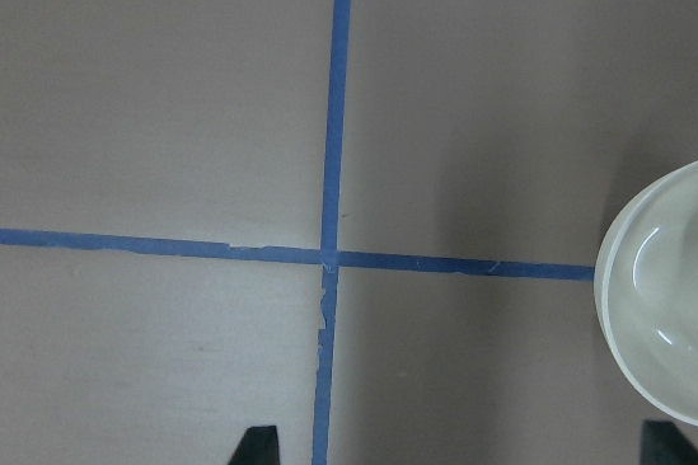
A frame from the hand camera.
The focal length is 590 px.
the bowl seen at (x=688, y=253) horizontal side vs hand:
Right.
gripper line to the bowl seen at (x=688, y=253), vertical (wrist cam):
Up: 1.4 cm.
